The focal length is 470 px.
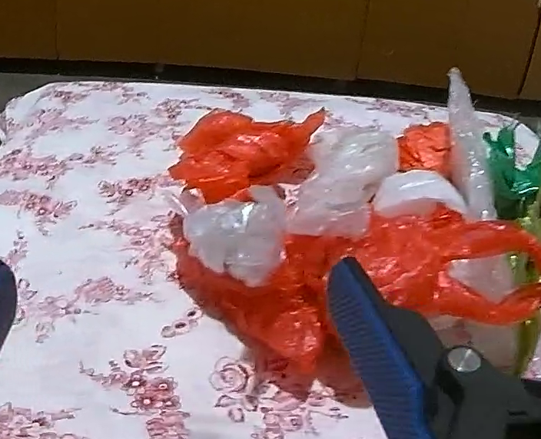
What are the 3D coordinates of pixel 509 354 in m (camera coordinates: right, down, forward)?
(0.118, 0.068, 0.204)

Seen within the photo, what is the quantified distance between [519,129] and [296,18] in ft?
4.038

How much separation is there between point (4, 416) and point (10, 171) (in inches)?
7.88

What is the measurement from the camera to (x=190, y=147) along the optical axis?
33.4 centimetres

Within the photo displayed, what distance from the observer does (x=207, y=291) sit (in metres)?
0.249

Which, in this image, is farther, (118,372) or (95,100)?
(95,100)

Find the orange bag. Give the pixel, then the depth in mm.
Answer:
(299, 291), 218 mm

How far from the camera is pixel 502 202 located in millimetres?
270

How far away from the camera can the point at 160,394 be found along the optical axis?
19.9 cm

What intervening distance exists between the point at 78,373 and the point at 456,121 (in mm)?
248

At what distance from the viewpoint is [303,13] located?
1540mm

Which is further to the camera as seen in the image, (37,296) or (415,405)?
(37,296)

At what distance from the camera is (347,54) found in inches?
65.24

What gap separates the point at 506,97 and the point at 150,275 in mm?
2001

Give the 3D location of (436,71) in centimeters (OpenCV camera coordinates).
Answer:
(67.7, -55.2, 173.2)

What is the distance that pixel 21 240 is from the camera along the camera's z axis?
0.835 feet

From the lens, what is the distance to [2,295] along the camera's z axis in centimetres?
9.5

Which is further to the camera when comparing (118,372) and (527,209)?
(527,209)
